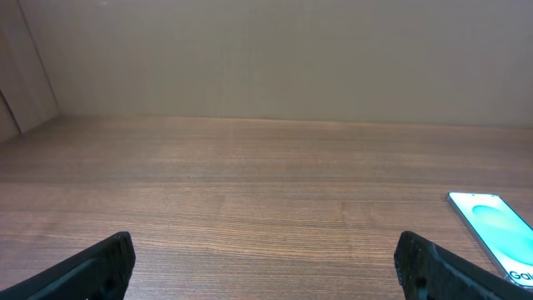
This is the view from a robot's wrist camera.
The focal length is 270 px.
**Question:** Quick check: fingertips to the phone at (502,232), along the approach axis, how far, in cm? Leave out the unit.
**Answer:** 17.6

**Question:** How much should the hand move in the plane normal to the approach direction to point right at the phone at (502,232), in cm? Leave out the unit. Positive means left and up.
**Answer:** [-28.4, -15.7]

